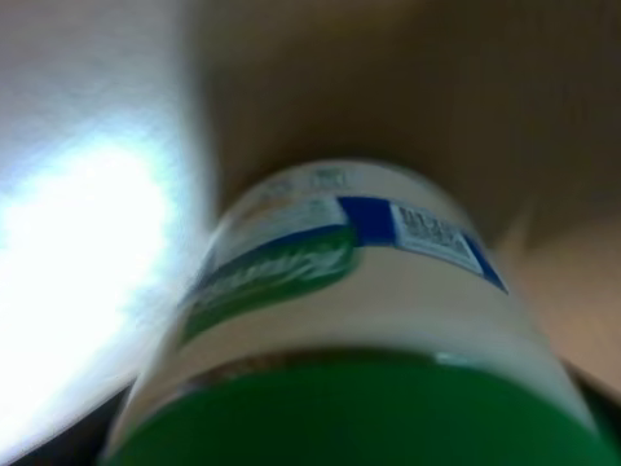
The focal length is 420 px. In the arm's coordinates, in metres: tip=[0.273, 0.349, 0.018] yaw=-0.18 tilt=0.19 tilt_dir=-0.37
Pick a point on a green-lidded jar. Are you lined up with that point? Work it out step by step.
Green-lidded jar: at (356, 354)
Going straight down, the gripper lands at: (321, 310)
Offset right in the image ≈ -0.002 m
Offset up in the image ≈ 0.034 m (as if seen from straight overhead; perspective puts the point's pixel below the landing spot)
Image right, in the arm's axes = (cos(yaw), sin(yaw)) = (cos(-0.18), sin(-0.18)) = (0.984, -0.179)
Image up, in the arm's axes = (-sin(yaw), cos(yaw)) = (0.179, 0.984)
Move = offset right × image right + offset up × image up = -0.002 × (0.984, -0.179) + 0.034 × (0.179, 0.984) = (0.004, 0.034) m
New position = tip + move = (0.273, 0.349) + (0.004, 0.034) = (0.277, 0.383) m
Distance to move = √(0.004² + 0.034²) = 0.034 m
Lined up (within 0.02 m)? 0.034 ≥ 0.02, so no
